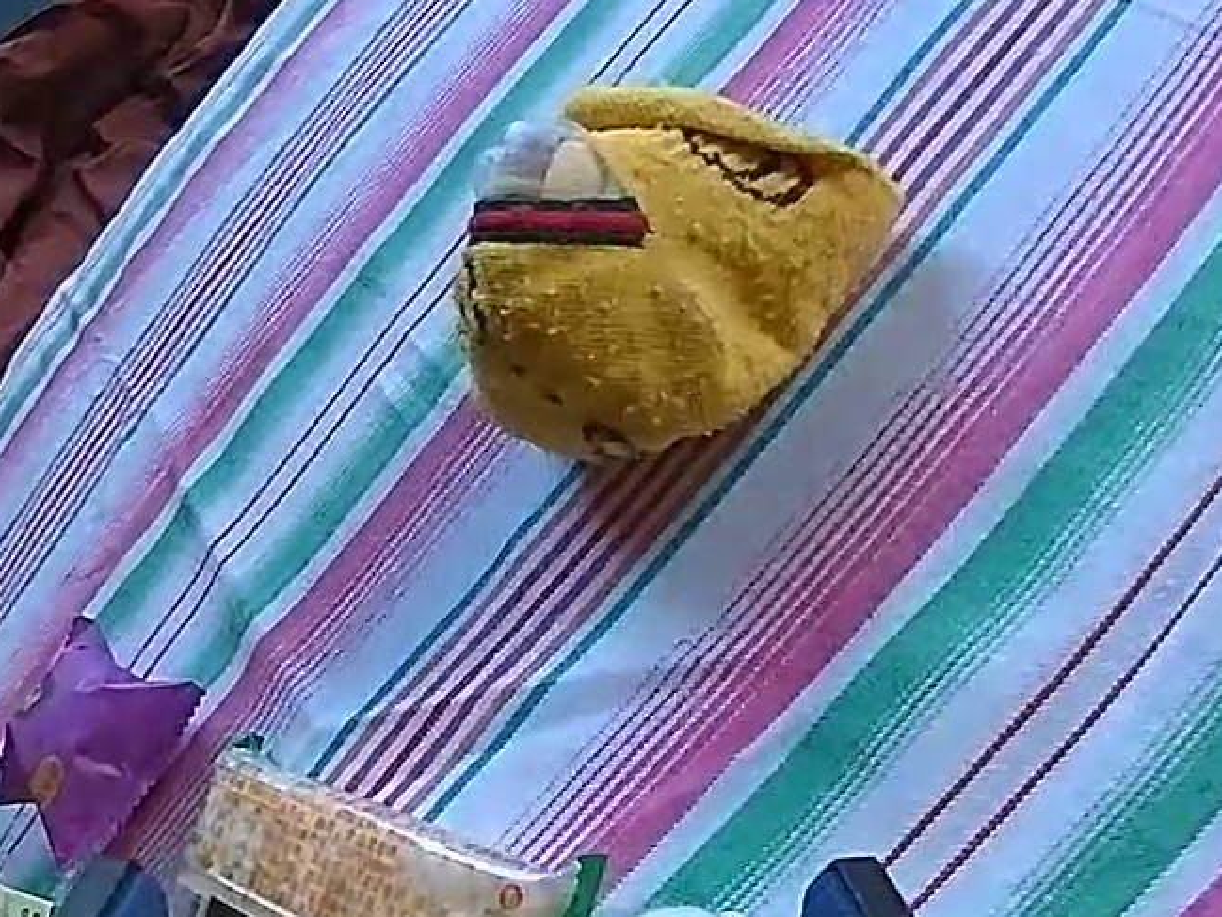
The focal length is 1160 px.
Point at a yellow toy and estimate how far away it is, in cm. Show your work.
Location: (658, 253)
Opposite edges: (475, 211), (813, 344)
Apparent span = √((813 − 475)² + (344 − 211)²) = 363 px
Real span ≈ 6.1 cm
Depth = focal length × real span / apparent span = 1160 × 6.1 / 363 = 19.5 cm
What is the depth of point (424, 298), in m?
0.277
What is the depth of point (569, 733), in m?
0.208
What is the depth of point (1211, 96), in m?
0.161
